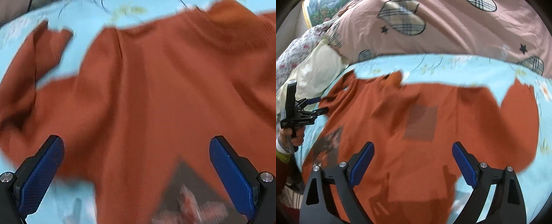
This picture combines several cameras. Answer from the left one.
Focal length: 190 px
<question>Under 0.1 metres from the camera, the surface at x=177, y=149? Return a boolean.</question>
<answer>False</answer>
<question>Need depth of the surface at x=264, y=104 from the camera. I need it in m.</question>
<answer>Around 0.189 metres.</answer>
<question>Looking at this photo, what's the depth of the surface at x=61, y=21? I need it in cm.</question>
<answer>Close to 31.4 centimetres.</answer>
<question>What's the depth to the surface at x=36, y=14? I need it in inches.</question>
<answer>It's 13.1 inches away.</answer>
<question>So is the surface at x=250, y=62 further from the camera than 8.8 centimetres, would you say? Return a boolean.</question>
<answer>True</answer>
